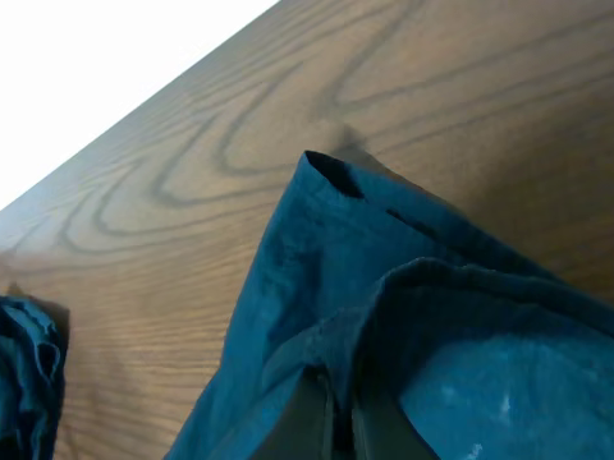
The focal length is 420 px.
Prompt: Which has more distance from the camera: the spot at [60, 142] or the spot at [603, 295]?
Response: the spot at [60, 142]

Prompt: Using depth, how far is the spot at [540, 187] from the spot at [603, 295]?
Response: 5.3 cm

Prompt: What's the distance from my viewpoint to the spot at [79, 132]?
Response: 48.7 cm

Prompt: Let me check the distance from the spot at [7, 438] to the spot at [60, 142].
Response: 31.7 cm

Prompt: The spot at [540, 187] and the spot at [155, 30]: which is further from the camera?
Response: the spot at [155, 30]

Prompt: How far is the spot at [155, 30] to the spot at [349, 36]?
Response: 17.5 cm

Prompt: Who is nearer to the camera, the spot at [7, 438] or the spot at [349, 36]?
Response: the spot at [349, 36]

